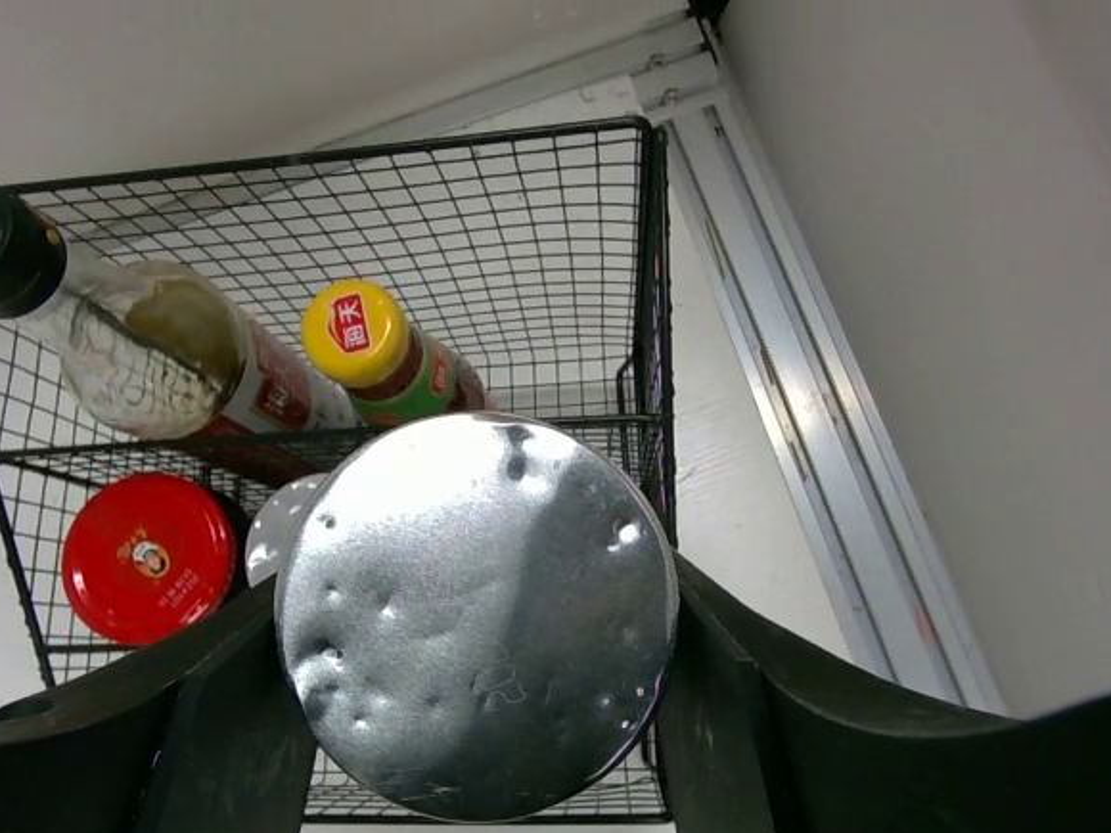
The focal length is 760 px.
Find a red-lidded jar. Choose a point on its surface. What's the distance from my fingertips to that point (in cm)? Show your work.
Where the fingertips would meet: at (492, 563), depth ≈ 14.9 cm
Red-lidded jar: at (152, 546), depth ≈ 28.5 cm
Ahead = object depth − fingertip depth = 28.5 − 14.9 = 13.6 cm
Right of the fingertips ≈ -13.3 cm
Down from the fingertips ≈ 1.2 cm
Straight-line distance = √(ahead² + right² + down²) = √(13.6² + (-13.3)² + 1.2²) = 19.1 cm
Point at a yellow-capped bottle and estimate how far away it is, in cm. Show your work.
Position in the image: (397, 374)
Edges: (356, 407), (423, 331)
Span in pixels = √((423 − 356)² + (407 − 331)²) = 101 px
Physical span ≈ 3.6 cm
Depth = focal length × physical span ÷ span in pixels = 760 × 3.6 ÷ 101 = 27.1 cm
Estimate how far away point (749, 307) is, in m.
0.467
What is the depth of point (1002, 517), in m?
0.385
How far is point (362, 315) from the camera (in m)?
0.235
